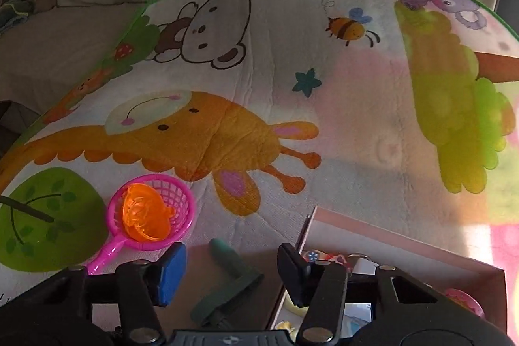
If we cropped this photo down to only its right half, would the orange toy still be in it?
[a] yes [b] no
Answer: [b]
Swinging the camera to the right, is the orange toy lost from view earlier or later than the middle of the current shot?
[a] later [b] earlier
Answer: [b]
